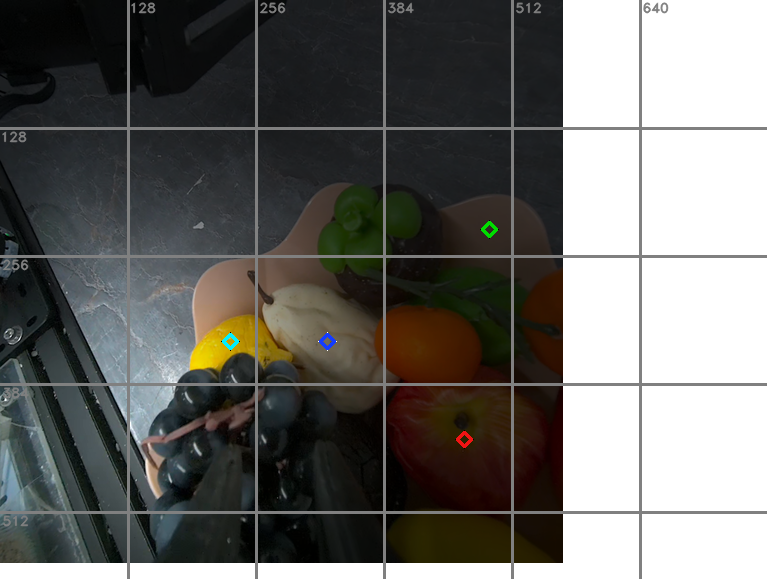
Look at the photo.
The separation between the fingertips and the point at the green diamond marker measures 0.167 m.
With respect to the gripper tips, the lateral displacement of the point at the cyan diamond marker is 0.023 m left.
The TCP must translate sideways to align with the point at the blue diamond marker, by 0.028 m right.
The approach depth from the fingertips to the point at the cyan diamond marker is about 0.076 m.
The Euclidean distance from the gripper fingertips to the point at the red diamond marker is 0.096 m.
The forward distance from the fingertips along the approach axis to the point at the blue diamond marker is 0.067 m.
